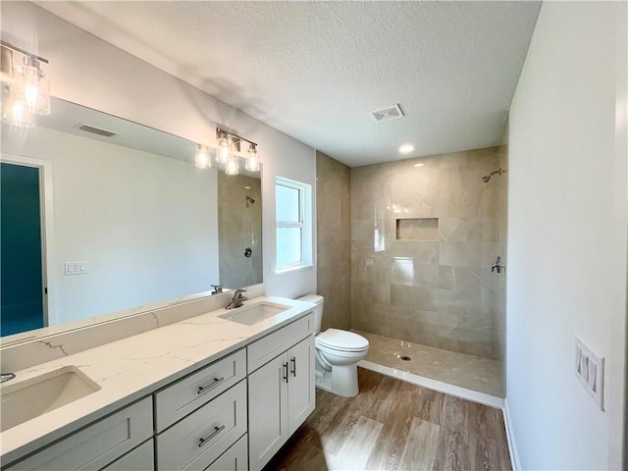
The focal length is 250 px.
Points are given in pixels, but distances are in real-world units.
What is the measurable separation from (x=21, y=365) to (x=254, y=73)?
170cm

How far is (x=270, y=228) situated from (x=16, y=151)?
1.46m

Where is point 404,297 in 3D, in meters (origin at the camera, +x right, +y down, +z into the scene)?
(1.12, 0.77, 3.13)

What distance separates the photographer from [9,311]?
3.31 ft

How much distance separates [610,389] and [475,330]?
8.77ft

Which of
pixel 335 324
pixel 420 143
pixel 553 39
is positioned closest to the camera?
pixel 553 39

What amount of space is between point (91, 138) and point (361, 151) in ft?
7.53

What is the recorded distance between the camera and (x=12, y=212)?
100cm

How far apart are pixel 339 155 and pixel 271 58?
172 centimetres

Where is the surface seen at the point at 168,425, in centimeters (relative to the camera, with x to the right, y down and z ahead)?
(-55, 71, 95)

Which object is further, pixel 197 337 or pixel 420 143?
pixel 420 143

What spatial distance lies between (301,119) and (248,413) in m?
1.98

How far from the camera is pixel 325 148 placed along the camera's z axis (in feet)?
8.96

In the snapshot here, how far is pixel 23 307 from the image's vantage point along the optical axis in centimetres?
104

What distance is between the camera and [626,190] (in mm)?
419

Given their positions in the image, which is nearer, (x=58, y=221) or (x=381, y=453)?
(x=58, y=221)

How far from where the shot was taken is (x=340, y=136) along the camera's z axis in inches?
93.9

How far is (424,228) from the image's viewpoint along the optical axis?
10.0 feet

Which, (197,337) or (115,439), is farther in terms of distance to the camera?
(197,337)

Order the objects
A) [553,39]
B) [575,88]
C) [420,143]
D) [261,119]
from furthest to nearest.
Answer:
[420,143] → [261,119] → [553,39] → [575,88]

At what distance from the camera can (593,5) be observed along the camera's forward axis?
1.97 ft

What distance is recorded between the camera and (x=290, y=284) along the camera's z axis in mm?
2398

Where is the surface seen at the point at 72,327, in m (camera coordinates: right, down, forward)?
(-1.09, 0.41, 1.14)
